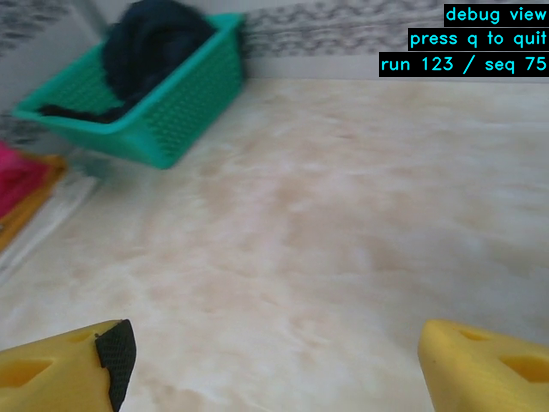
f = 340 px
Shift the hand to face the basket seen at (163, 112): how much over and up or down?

Getting the TCP in line with the basket seen at (163, 112) takes 13.7 cm left and 0.0 cm up.

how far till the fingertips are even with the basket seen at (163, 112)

The forward offset of the basket seen at (163, 112) from the gripper's fingertips along the gripper's pointing direction is 36.0 cm.

